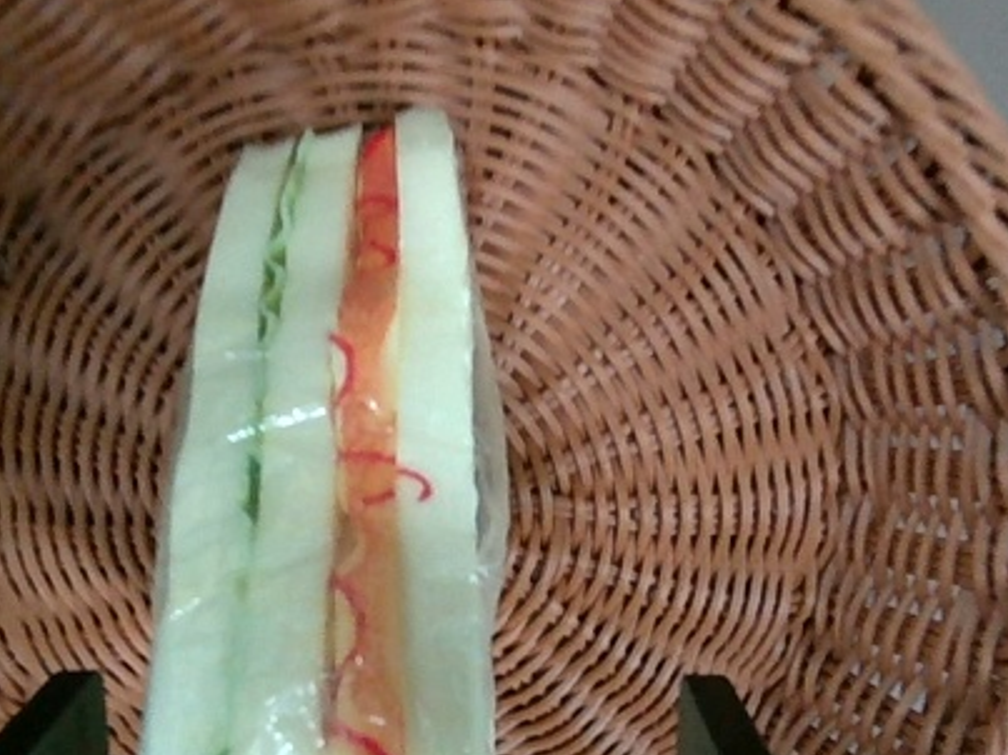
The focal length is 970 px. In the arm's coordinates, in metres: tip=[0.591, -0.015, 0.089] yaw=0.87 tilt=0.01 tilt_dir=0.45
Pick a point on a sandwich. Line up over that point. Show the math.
Sandwich: at (328, 566)
Spot straight below the gripper: (400, 688)
Gap right in the image ≈ -0.009 m
Gap up in the image ≈ 0.028 m
Image right, in the arm's axes = (cos(yaw), sin(yaw)) = (cos(0.87), sin(0.87)) = (0.645, 0.764)
Image up, in the arm's axes = (-sin(yaw), cos(yaw)) = (-0.764, 0.645)
Move = gap right × image right + gap up × image up = -0.009 × (0.645, 0.764) + 0.028 × (-0.764, 0.645) = (-0.027, 0.011) m
Goal = tip + move = (0.591, -0.015) + (-0.027, 0.011) = (0.564, -0.004) m
Distance to move = √((-0.027)² + 0.011²) = 0.029 m
Lined up before moving (within 0.02 m)? 0.029 ≥ 0.02, so no
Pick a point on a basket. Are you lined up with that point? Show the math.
Basket: at (841, 391)
Spot straight below the gripper: (400, 688)
Gap right in the image ≈ 0.102 m
Gap up in the image ≈ 0.036 m
Image right, in the arm's axes = (cos(yaw), sin(yaw)) = (cos(0.87), sin(0.87)) = (0.645, 0.764)
Image up, in the arm's axes = (-sin(yaw), cos(yaw)) = (-0.764, 0.645)
Move = gap right × image right + gap up × image up = 0.102 × (0.645, 0.764) + 0.036 × (-0.764, 0.645) = (0.038, 0.101) m
Goal = tip + move = (0.591, -0.015) + (0.038, 0.101) = (0.629, 0.086) m
Distance to move = √(0.038² + 0.101²) = 0.108 m
Lined up (within 0.02 m)? 0.108 ≥ 0.02, so no
